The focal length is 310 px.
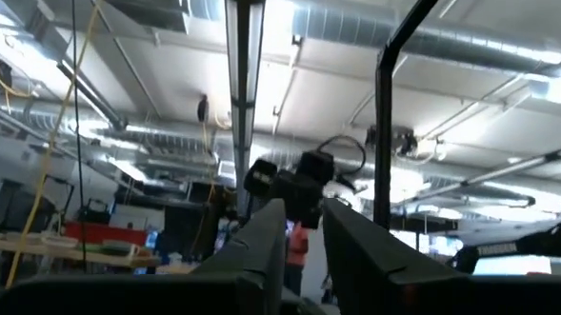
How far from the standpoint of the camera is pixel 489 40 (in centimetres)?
187.5

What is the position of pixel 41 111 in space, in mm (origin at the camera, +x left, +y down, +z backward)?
(2876, -550, -3661)

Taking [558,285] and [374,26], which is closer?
[558,285]

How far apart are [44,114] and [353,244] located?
15.257ft

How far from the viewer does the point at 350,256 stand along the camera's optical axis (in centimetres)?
8.0

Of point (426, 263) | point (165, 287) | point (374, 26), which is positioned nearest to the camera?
point (165, 287)

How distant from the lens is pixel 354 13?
5.852ft

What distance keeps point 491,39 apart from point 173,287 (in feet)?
7.80

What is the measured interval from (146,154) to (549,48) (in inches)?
178.62

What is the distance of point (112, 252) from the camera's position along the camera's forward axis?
2.12m

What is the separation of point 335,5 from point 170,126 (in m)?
3.05

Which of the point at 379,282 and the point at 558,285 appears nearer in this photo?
the point at 558,285

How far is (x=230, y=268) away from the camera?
0.195 feet

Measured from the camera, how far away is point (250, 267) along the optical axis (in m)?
0.06

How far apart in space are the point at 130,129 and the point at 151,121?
0.961 feet

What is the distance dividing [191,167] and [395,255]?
4777 mm

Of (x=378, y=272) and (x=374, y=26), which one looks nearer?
(x=378, y=272)

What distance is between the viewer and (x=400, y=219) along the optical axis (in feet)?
14.58

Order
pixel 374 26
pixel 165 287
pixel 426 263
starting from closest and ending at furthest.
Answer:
pixel 165 287
pixel 426 263
pixel 374 26

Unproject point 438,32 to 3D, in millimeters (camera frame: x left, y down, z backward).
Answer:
(-958, -757, -1861)

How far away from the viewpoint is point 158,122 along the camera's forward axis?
4193 millimetres

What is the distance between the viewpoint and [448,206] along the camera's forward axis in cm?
445.9

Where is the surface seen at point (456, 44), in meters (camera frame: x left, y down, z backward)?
(-1.089, -0.701, -1.896)
